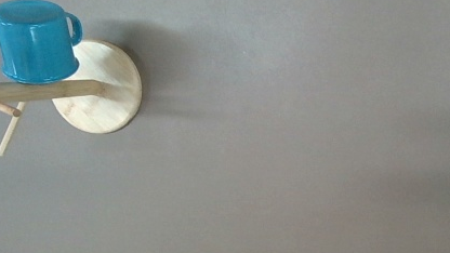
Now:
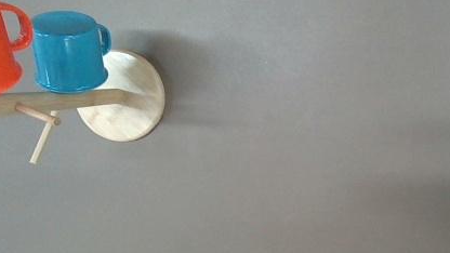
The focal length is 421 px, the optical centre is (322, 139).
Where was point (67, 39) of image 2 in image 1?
[33, 28]
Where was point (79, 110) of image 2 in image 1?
[54, 101]
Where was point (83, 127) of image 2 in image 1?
[58, 118]
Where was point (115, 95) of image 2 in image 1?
[90, 86]
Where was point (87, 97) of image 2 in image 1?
[57, 88]
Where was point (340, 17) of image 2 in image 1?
[319, 7]
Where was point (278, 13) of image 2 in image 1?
[256, 2]
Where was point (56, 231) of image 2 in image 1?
[34, 225]
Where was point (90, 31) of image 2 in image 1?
[57, 20]
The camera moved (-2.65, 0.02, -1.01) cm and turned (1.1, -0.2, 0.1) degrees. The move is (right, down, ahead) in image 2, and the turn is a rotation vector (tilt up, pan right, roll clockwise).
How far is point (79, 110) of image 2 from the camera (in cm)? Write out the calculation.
Match in image 1: (54, 101)
Lens distortion: small
With the camera's turn undone = (54, 101) rotated by (-1.1, 0.2, -0.1) degrees = (56, 110)
Parallax in x = 56 - 79 = -23 px
Pixels from centre = 56 - 322 = -266 px
Depth = (focal length × move right - pixels from centre × move ahead) / parallax = (421 × (-2.65) - (-266) × (-1.01)) / (-23) = (-1115.65 - 268.66) / (-23) = -1384.31 / (-23) = 60.2 cm
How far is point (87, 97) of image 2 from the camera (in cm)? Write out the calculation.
Match in image 1: (57, 88)
Lens distortion: small
With the camera's turn undone = (57, 88) rotated by (-1.1, 0.2, -0.1) degrees = (60, 97)
Parallax in x = 60 - 87 = -27 px
Pixels from centre = 60 - 322 = -262 px
Depth = (focal length × move right - pixels from centre × move ahead) / parallax = (421 × (-2.65) - (-262) × (-1.01)) / (-27) = (-1115.65 - 264.62) / (-27) = -1380.27 / (-27) = 51.1 cm
